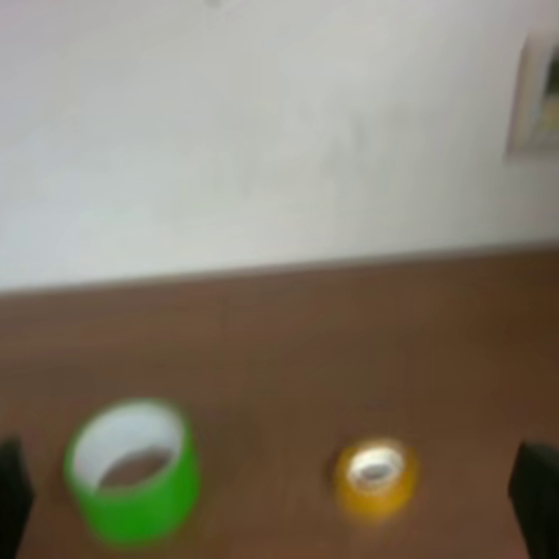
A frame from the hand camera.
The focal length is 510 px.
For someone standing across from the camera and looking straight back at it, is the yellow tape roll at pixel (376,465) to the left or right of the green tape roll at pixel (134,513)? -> Left
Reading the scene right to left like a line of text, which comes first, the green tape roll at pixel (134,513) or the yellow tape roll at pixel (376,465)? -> The yellow tape roll
